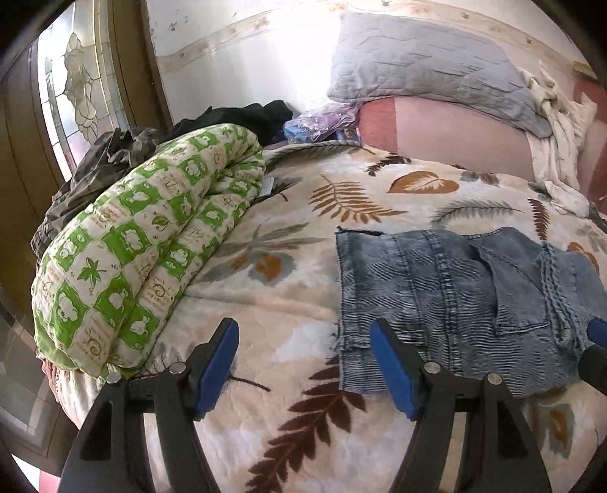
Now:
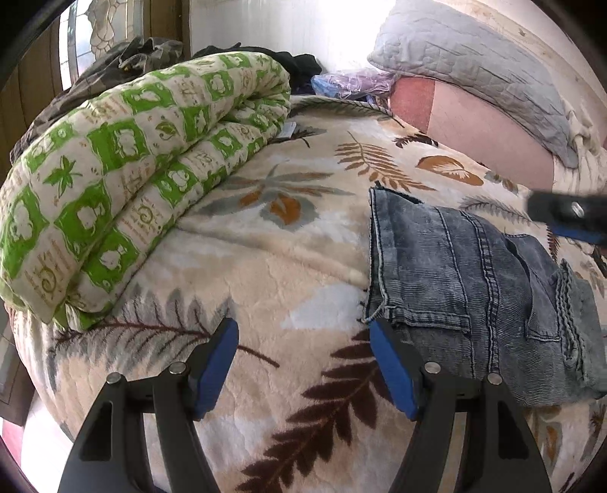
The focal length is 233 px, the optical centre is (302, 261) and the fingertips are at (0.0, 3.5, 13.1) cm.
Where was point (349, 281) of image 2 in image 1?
[321, 318]
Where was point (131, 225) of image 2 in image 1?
[149, 300]
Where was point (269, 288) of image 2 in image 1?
[259, 333]
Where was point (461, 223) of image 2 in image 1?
[418, 244]
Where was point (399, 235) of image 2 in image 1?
[359, 271]
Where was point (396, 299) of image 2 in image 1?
[352, 329]
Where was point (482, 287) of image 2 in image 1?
[438, 300]
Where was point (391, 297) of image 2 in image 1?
[348, 327]
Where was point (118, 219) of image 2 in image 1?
[139, 297]
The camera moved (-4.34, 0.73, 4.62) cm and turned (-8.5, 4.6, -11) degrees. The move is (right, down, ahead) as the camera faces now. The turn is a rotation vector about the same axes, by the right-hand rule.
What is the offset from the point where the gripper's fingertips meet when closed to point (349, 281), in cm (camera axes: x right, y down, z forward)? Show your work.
In image 1: (321, 318)
Lens distortion: small
Without the rotation = (321, 318) rotated by (8.5, -4.6, 11) degrees = (294, 283)
Parallax in x = 294 - 349 = -55 px
Pixels from centre = 294 - 302 = -8 px
Depth = (focal length * move right - pixels from centre * move ahead) / parallax = (233 * (-4.34) - (-8) * 4.62) / (-55) = (-1011.22 - (-36.96)) / (-55) = -974.26 / (-55) = 17.7 cm
Right of the camera = (x - centre x) * depth / focal length = (349 - 302) * 17.7 / 233 = 3.6 cm
Down from the camera = (y - centre y) * depth / focal length = (281 - 261) * 17.7 / 233 = 1.5 cm
From the fingertips = (right, down, depth) - fingertips = (3.6, 1.5, 17.7) - (0.0, 3.5, 13.1) = (3.6, -2.0, 4.6) cm
Would closing now pinch that exact spot? no
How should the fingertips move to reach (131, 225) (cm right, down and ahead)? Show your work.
In image 1: (149, 300)
Lens distortion: large, but it has little effect on this depth
Without the rotation = (149, 300) rotated by (8.5, -4.6, 11) degrees = (120, 233)
Parallax in x = 120 - 131 = -11 px
Pixels from centre = 120 - 302 = -182 px
Depth = (focal length * move right - pixels from centre * move ahead) / parallax = (233 * (-4.34) - (-182) * 4.62) / (-11) = (-1011.22 - (-840.84)) / (-11) = -170.38 / (-11) = 15.5 cm
Right of the camera: about -14.3 cm
Down from the camera: about -3.0 cm
From the fingertips = (right, down, depth) - fingertips = (-14.3, -3.0, 15.5) - (0.0, 3.5, 13.1) = (-14.3, -6.5, 2.4) cm
Would closing now pinch that exact spot? no
